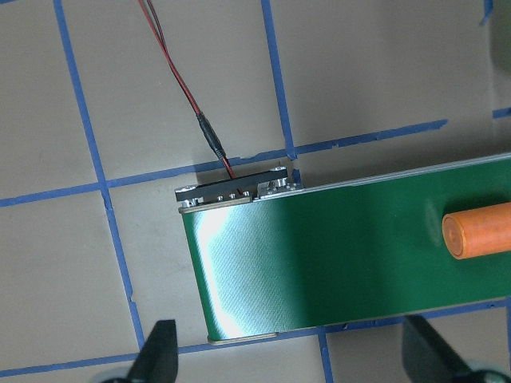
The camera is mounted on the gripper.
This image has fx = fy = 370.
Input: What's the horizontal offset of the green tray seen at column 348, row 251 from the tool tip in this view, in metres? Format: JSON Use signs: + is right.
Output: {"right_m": 0.083}
